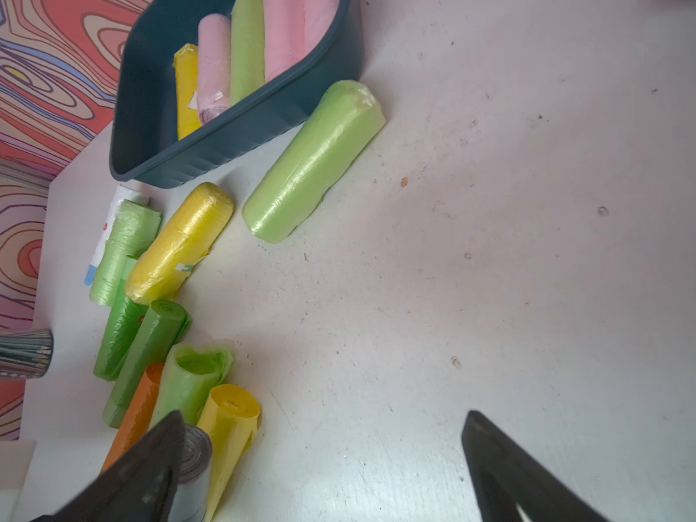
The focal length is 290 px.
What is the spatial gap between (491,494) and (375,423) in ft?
0.507

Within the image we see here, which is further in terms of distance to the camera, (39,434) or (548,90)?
(39,434)

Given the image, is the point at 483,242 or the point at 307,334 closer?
the point at 483,242

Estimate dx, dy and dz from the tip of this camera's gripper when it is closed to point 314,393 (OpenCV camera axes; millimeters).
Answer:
(-23, 58, 160)

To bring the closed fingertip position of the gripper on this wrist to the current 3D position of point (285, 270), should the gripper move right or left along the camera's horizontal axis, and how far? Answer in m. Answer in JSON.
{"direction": "left", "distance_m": 0.057}

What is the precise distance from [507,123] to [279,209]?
0.190 meters

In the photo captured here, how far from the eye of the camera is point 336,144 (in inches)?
9.75

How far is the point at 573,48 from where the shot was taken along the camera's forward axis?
0.217 metres

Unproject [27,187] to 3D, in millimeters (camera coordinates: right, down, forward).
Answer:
(-791, -170, 651)

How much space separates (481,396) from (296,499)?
0.174 meters

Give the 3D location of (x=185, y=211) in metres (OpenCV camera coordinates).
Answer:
(-0.183, -0.052, 0.314)

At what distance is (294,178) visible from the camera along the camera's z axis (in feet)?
0.838

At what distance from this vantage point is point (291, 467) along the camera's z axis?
0.828ft

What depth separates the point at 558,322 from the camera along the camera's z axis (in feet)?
0.634

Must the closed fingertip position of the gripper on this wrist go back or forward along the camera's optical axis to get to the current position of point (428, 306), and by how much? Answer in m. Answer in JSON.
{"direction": "forward", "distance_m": 0.133}

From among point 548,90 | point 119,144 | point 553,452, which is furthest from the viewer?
point 119,144

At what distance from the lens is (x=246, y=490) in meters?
0.268

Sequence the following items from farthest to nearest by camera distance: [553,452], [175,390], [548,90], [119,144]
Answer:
[119,144] > [175,390] > [548,90] > [553,452]

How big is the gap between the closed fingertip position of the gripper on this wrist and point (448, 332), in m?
0.147

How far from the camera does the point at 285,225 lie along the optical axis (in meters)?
0.271

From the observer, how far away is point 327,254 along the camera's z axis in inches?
10.80

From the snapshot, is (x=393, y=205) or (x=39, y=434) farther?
(x=39, y=434)

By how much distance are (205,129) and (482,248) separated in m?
0.269

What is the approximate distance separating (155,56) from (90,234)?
12.61 inches

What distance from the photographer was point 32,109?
532 millimetres

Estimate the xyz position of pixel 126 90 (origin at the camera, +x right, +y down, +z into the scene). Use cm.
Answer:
(-32.6, -23.3, 40.1)

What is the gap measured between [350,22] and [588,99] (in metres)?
0.178
